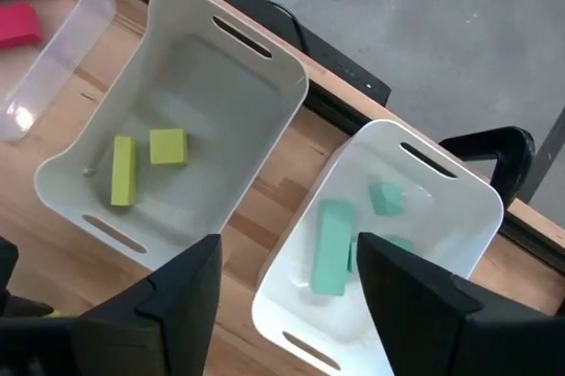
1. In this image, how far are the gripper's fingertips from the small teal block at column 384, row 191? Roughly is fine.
Looks like 26 centimetres.
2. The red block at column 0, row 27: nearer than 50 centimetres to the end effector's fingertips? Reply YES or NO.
YES
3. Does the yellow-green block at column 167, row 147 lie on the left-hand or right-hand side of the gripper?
Looks like left.
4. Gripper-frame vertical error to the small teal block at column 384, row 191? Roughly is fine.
You'd move 7 centimetres down.
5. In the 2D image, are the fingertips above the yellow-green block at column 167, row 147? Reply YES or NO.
NO.
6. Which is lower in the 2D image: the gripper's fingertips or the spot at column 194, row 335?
In the 2D image, the spot at column 194, row 335 appears lower than the gripper's fingertips.
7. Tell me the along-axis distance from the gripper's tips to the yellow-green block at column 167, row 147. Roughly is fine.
Around 21 centimetres to go.
